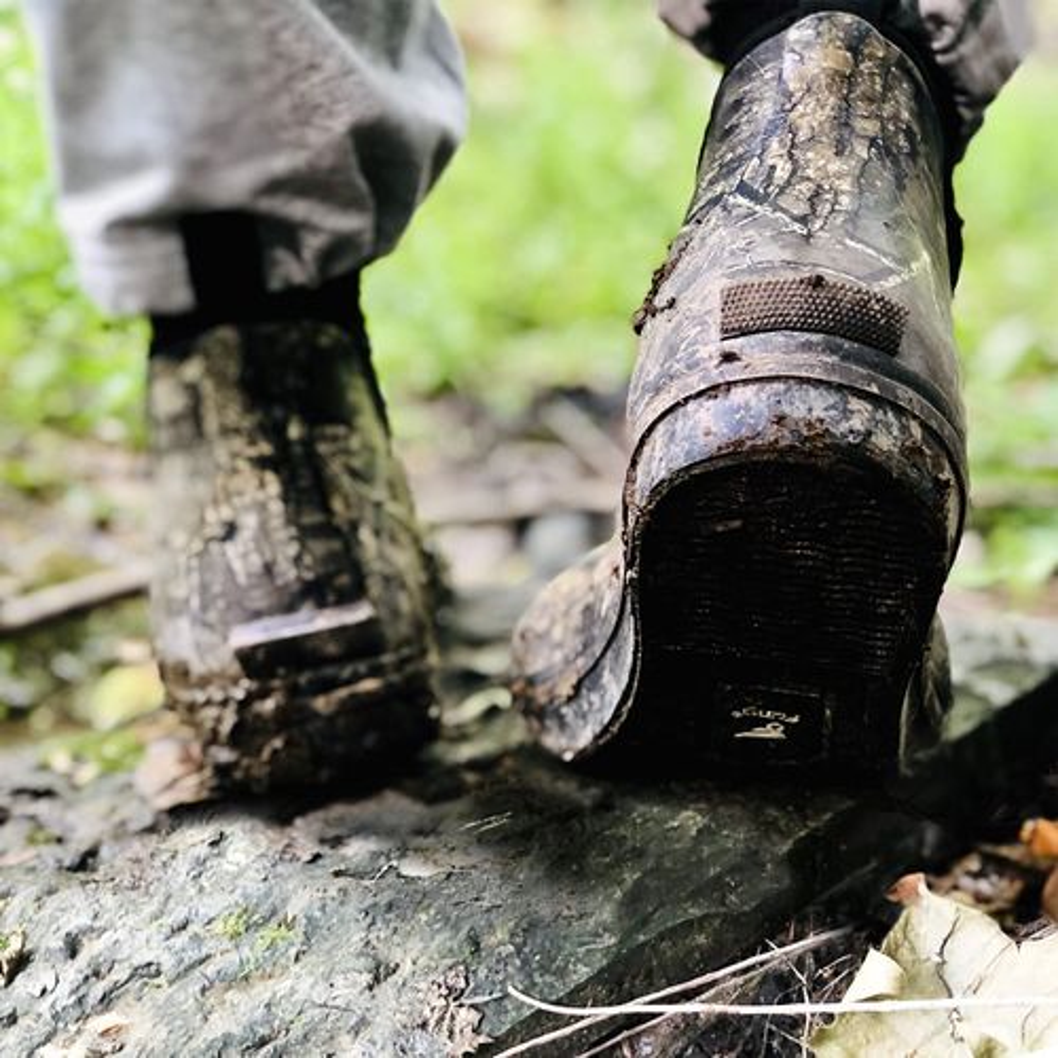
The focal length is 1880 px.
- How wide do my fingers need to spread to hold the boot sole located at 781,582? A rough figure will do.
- roughly 94 millimeters
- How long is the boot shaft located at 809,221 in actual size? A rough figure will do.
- My estimate is 149 millimeters.
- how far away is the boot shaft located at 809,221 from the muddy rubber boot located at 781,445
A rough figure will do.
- 90 millimeters
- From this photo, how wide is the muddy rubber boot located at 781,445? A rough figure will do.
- Best guess: 106 millimeters.
